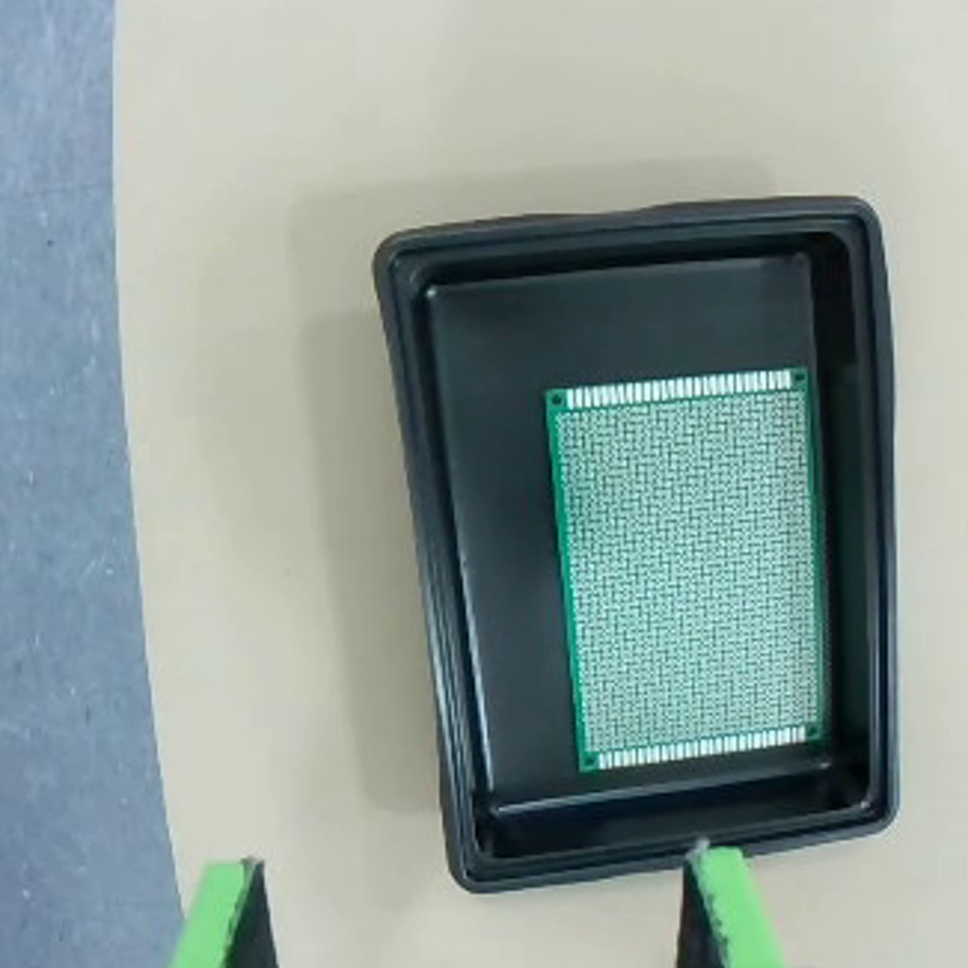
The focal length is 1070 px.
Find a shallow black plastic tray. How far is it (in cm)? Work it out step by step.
Position in the image: (506, 310)
Edges: (420, 564), (891, 504)
Span in pixels = √((891 - 420)² + (564 - 504)²) = 475 px
Physical span ≈ 13.4 cm
Distance = focal length × physical span / span in pixels = 1070 × 13.4 / 475 = 30.2 cm
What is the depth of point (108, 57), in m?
1.059
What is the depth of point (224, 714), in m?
0.328
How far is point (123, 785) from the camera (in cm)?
126.9
